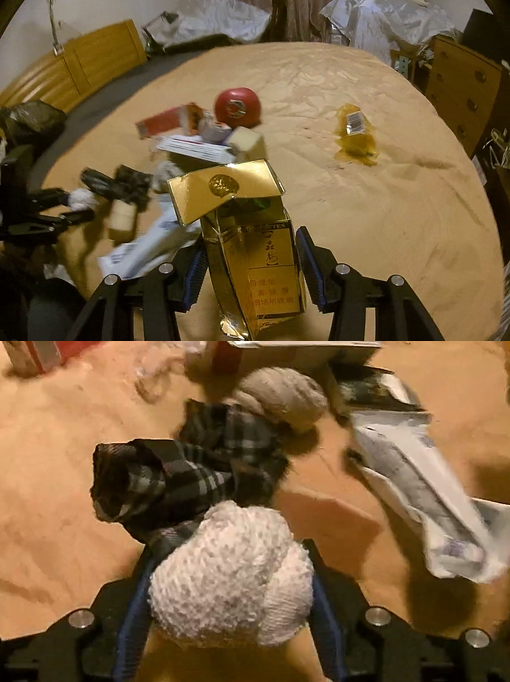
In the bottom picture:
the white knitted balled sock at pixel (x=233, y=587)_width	1.8 inches
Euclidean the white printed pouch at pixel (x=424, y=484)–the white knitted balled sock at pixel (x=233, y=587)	4.6 inches
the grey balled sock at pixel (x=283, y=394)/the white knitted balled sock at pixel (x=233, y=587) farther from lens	The grey balled sock
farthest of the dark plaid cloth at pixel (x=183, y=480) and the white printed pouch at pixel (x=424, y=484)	The white printed pouch
